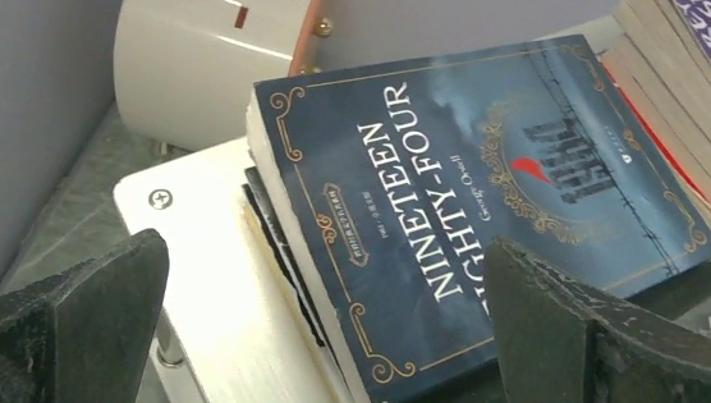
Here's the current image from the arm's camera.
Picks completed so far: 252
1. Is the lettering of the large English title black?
No, it's white.
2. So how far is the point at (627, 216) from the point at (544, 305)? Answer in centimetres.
Approx. 20.3 cm
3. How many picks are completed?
252 picks have been completed so far.
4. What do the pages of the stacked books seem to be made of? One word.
Paper
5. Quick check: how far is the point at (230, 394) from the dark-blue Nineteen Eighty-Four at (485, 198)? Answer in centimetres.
Approx. 14.4 cm
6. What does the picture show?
A dark blue book lies between two dark gripper fingers, near a white plate with a screw and a rounded white object, with more books at the upper right.
